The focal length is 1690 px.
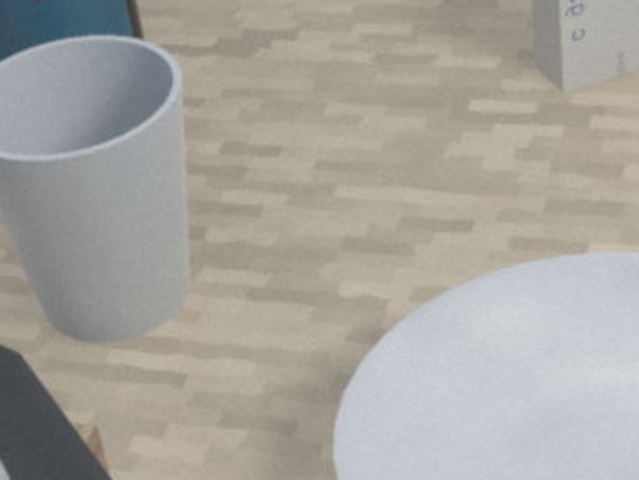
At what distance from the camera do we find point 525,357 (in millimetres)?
597

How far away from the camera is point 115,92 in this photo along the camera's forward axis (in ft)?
2.161

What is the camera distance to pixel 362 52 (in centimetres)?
80.3

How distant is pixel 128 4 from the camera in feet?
2.614

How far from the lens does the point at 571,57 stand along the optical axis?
74.2 centimetres

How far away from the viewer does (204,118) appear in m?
0.773
